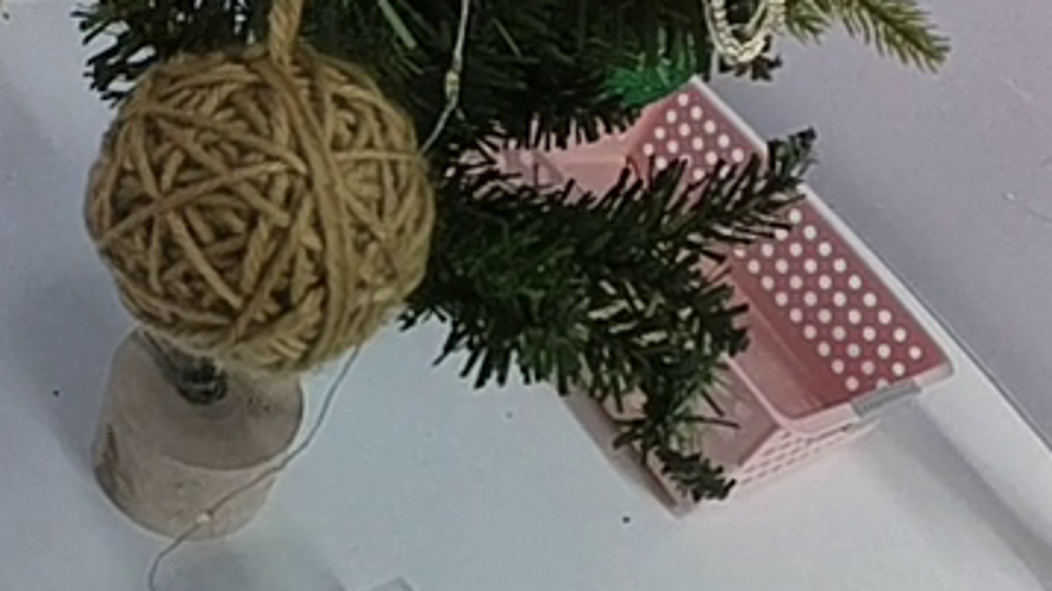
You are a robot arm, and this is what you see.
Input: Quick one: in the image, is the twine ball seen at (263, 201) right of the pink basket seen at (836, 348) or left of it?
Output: Left.
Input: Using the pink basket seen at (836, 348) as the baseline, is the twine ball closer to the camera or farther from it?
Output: Closer.
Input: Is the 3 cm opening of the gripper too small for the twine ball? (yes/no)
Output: Yes.
